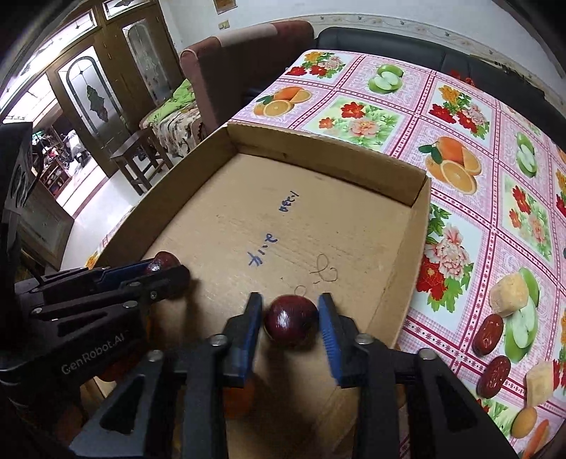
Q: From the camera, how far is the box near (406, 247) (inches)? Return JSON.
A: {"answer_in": 5.0}
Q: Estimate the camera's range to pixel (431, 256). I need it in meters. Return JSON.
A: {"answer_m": 0.138}
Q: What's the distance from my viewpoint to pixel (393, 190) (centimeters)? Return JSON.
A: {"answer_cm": 15.8}
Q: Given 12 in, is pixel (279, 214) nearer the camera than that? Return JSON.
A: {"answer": true}
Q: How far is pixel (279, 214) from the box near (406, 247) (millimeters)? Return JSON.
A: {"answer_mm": 98}
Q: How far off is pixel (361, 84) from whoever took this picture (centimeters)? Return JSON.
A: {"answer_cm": 24.6}
